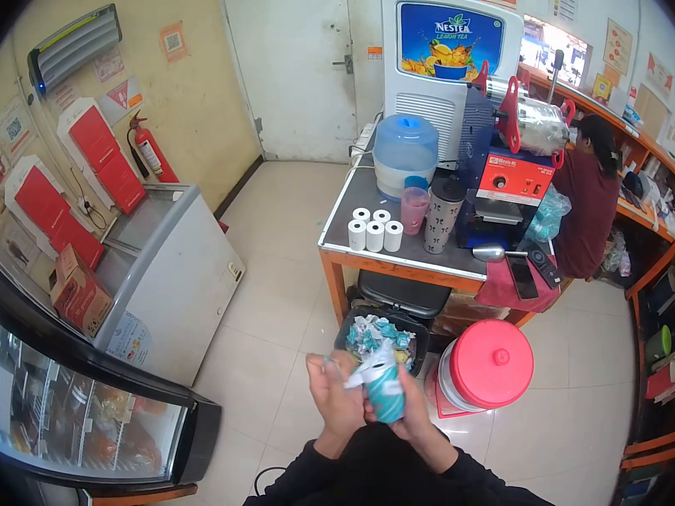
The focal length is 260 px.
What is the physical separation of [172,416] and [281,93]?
2.357m

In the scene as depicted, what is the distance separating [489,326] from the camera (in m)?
0.790

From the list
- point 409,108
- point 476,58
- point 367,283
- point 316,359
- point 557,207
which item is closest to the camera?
point 316,359

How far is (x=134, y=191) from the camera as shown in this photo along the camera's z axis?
3.517 ft

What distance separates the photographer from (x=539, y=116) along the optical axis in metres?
0.342

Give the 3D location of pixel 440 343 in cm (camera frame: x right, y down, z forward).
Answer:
(53.3, 47.0, 121.8)

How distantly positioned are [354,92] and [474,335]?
1802 millimetres

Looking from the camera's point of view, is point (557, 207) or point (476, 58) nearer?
point (476, 58)

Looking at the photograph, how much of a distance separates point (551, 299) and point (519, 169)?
1.478 ft

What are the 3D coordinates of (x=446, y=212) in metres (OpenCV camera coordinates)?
(0.265, -0.098, 0.595)

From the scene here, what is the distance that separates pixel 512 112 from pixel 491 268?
1.474 ft

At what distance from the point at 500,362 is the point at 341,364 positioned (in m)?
0.688

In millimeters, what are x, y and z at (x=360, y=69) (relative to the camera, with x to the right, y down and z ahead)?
(159, -1331, 1547)

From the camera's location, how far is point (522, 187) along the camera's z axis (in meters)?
0.505

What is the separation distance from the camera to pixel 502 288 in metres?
0.652

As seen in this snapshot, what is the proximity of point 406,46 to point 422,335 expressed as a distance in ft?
3.461

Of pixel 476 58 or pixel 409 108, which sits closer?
pixel 476 58

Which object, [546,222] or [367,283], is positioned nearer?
[546,222]

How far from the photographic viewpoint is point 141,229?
116.1 centimetres

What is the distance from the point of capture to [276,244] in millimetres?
1877

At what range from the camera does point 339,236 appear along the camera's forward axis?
31.13 inches

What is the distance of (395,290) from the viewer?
99.6 cm

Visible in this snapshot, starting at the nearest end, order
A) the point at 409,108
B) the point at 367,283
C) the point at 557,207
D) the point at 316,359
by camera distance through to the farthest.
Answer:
the point at 316,359
the point at 557,207
the point at 409,108
the point at 367,283
